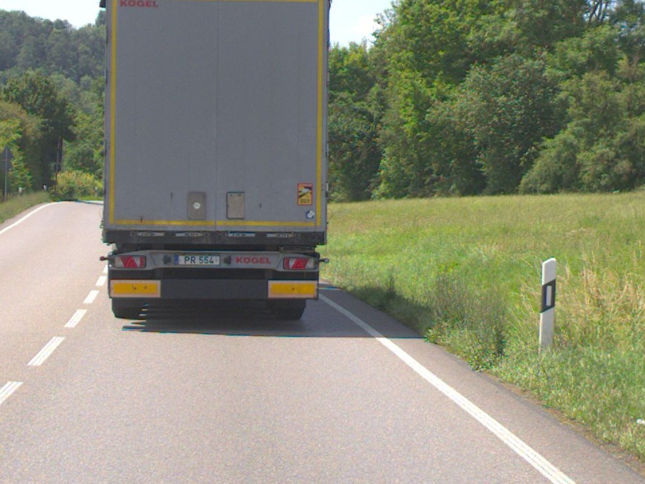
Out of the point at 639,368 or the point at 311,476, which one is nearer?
the point at 311,476

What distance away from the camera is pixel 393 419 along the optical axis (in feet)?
53.0

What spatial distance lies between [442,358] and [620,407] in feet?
20.3

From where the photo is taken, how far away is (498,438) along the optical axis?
14874mm

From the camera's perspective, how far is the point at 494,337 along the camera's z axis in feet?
71.6

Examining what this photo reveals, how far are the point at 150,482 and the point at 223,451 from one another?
66.7 inches

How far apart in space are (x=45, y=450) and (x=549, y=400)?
5.32 m

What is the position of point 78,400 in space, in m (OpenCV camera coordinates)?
(-1.82, 1.18, 17.34)

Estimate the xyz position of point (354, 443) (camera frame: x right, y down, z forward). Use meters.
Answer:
(0.20, 1.26, 14.60)

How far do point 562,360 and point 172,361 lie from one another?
12.2ft

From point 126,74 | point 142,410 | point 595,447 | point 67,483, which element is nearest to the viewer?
point 67,483

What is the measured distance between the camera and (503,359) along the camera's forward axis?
2138 centimetres

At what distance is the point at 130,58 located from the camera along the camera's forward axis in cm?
2551

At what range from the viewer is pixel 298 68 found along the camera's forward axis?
25.6 m

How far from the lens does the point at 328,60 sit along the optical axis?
84.0ft

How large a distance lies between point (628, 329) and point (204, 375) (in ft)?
13.3

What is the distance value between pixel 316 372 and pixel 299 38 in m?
6.17

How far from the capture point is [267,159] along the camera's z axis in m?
25.6

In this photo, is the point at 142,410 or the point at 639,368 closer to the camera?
the point at 142,410

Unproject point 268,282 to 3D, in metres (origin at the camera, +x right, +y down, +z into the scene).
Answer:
(-0.62, 0.46, 26.57)

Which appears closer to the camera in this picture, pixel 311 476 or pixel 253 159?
pixel 311 476

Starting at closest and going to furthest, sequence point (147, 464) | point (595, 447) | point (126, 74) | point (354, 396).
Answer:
point (147, 464) → point (595, 447) → point (354, 396) → point (126, 74)

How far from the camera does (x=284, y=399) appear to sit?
1771cm
